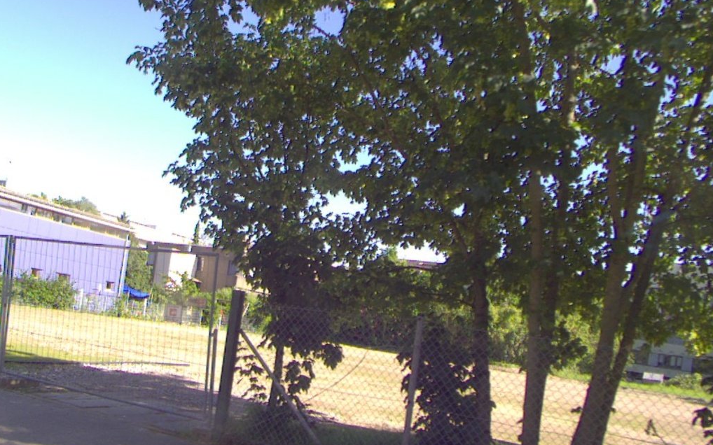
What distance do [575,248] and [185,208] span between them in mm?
4433

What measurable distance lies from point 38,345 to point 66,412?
8.28 m

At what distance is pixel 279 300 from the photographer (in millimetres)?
7589

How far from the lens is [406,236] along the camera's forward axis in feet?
26.8

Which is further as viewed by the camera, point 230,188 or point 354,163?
point 354,163

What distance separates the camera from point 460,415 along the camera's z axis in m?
7.16

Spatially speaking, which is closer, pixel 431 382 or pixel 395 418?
pixel 431 382

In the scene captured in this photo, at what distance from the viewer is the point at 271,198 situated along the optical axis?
27.0ft

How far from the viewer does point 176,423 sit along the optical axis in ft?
26.9

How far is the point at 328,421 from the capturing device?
10.4 meters

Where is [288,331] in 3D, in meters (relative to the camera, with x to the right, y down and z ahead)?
(-0.76, 1.16, 7.63)

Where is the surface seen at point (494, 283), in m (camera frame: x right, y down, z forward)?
(1.37, 0.60, 7.19)

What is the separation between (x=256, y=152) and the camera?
8.86m

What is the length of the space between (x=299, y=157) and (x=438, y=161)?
3360 millimetres

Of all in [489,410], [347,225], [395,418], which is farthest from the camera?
[395,418]

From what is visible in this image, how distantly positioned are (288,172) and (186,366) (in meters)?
7.90

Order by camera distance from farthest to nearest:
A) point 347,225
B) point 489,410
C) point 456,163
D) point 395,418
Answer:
1. point 395,418
2. point 347,225
3. point 489,410
4. point 456,163

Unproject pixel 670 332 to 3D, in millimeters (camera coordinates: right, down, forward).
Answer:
(3934, 1372, 9318)

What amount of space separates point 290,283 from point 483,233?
210 cm

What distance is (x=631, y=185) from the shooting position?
26.5ft

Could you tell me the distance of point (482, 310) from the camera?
289 inches

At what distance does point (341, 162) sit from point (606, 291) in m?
3.60

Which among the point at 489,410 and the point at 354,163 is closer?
the point at 489,410
